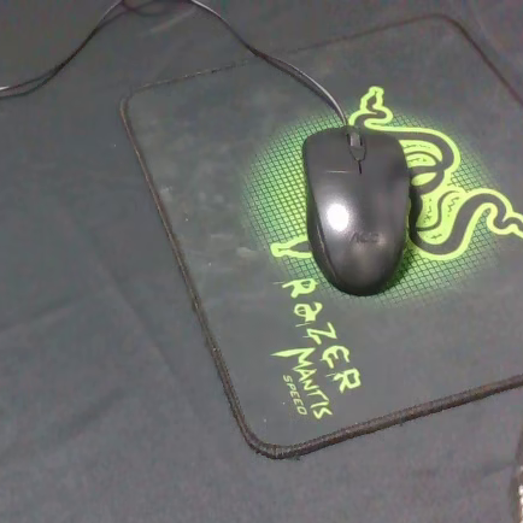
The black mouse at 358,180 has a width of 5.4 centimeters.
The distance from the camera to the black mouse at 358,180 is 40.1 centimeters.
